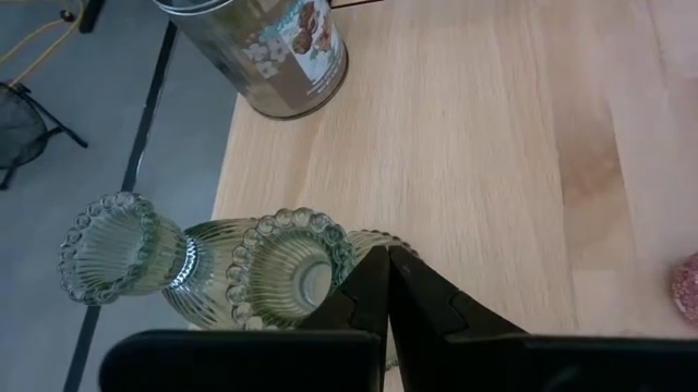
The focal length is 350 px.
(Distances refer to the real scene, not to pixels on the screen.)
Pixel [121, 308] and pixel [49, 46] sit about 1875 mm from each other.
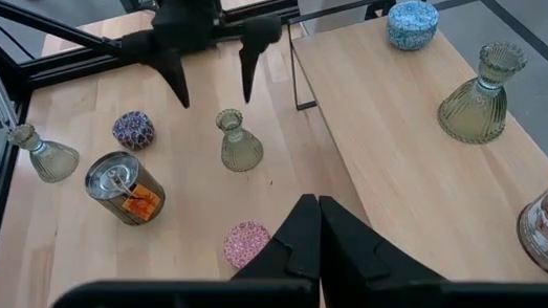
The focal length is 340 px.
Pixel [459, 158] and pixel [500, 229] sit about 80 mm from each other.
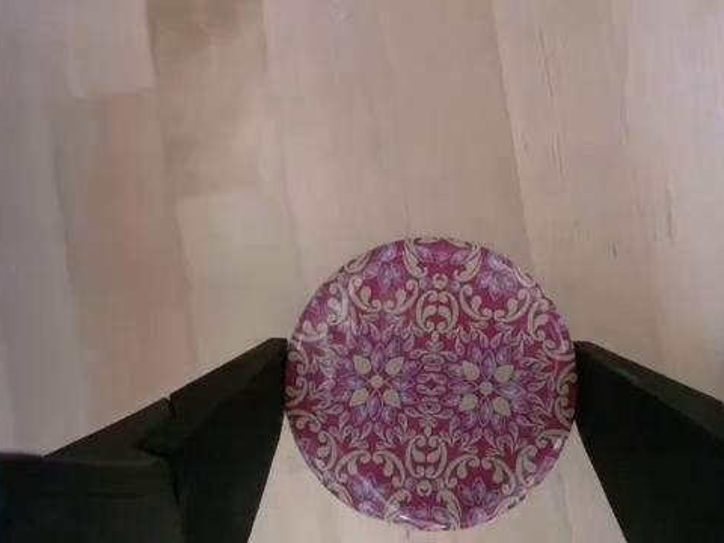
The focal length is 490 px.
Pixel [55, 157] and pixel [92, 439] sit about 184 mm from each other.
